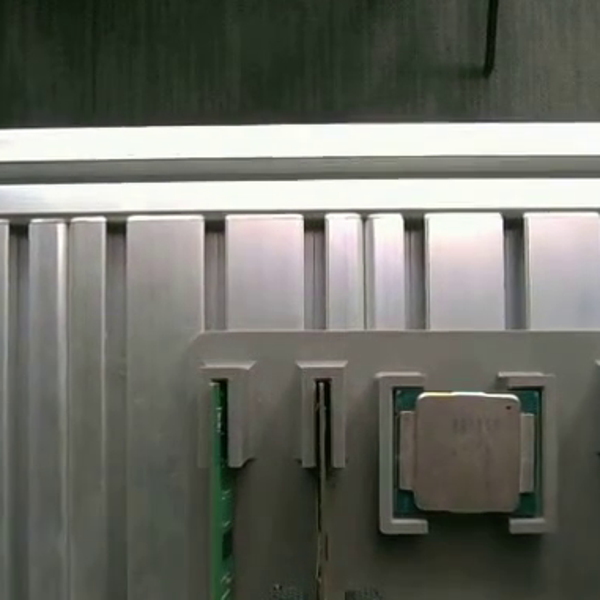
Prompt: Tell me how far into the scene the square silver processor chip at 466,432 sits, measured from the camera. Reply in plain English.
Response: The depth of the square silver processor chip at 466,432 is 22.3 cm.

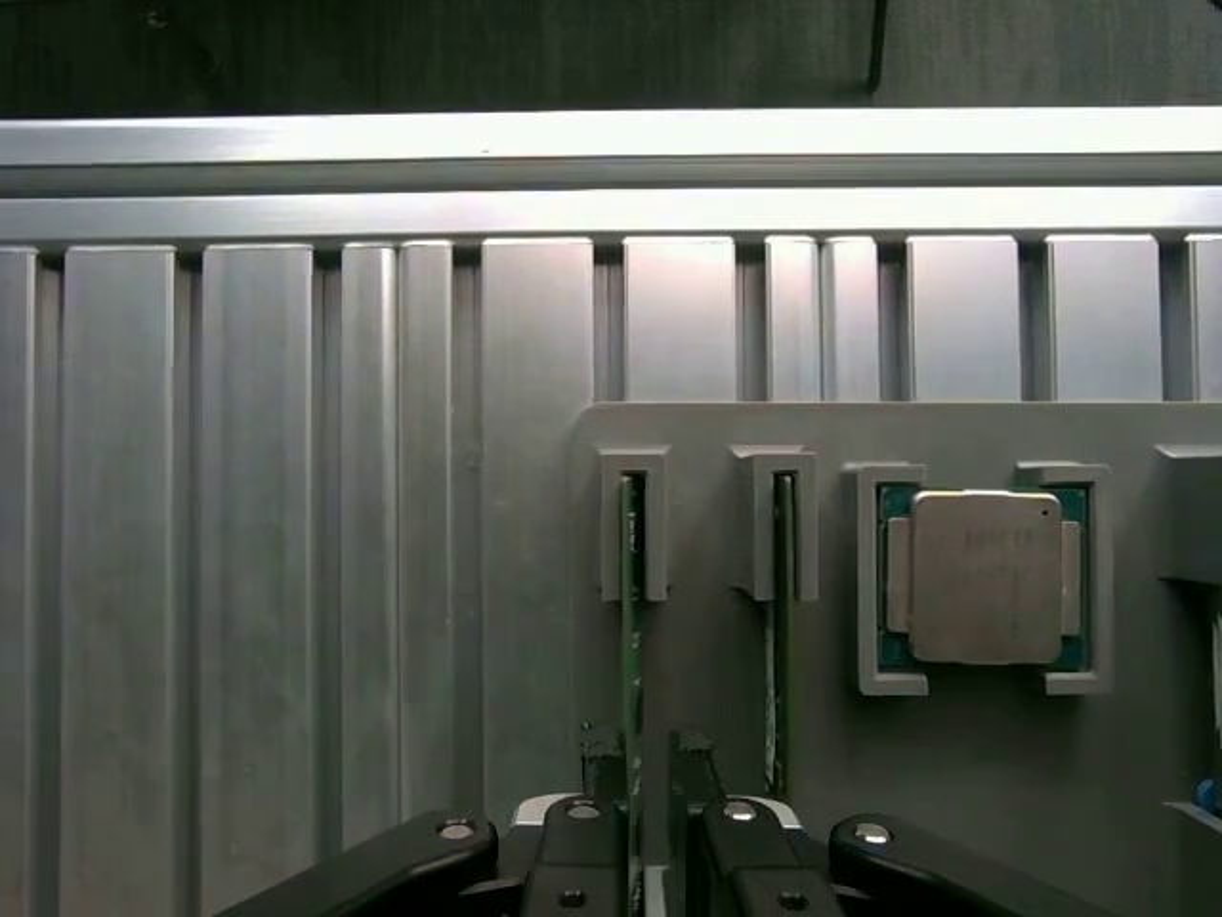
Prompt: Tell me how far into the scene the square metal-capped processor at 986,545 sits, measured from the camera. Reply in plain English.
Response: The depth of the square metal-capped processor at 986,545 is 18.6 cm.

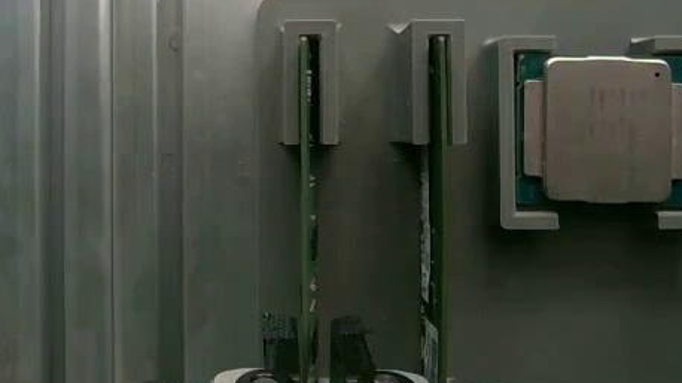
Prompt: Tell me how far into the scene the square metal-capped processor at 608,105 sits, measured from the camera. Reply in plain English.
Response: The depth of the square metal-capped processor at 608,105 is 17.2 cm.

